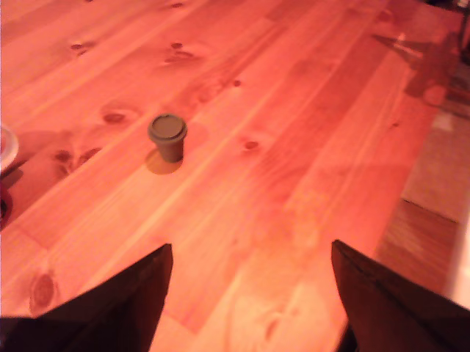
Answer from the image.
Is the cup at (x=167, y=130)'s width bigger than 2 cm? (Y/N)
Y
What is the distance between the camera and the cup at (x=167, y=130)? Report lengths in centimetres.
30.1 cm
